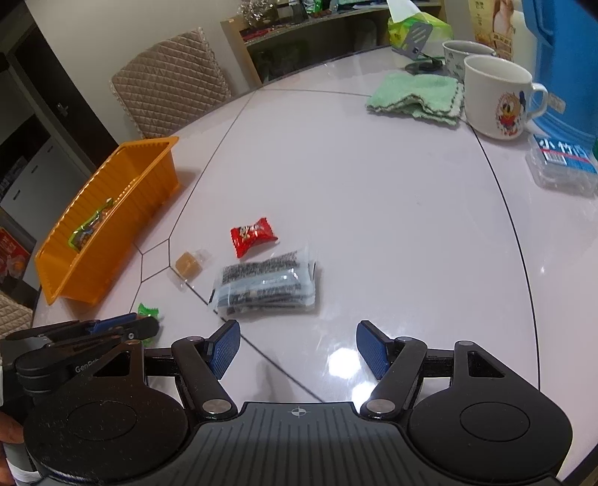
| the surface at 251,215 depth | 11.5 inches. |
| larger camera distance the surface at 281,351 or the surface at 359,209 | The surface at 359,209. |
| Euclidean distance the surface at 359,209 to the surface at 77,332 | 11.2 inches. |
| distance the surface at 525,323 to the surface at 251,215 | 10.8 inches. |
